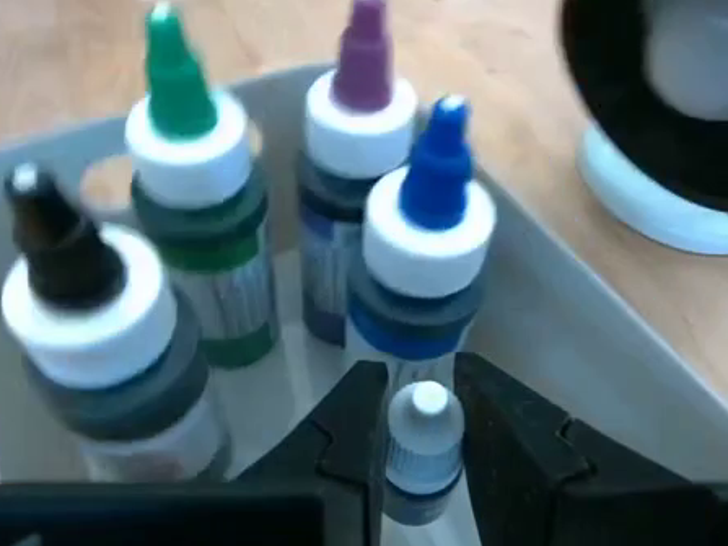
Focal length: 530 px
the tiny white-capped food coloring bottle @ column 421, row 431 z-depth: 8.4 centimetres
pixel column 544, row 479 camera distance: 6.1 centimetres
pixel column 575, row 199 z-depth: 25.8 centimetres
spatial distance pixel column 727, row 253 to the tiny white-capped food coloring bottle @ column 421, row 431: 22.4 centimetres
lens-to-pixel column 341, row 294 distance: 16.7 centimetres
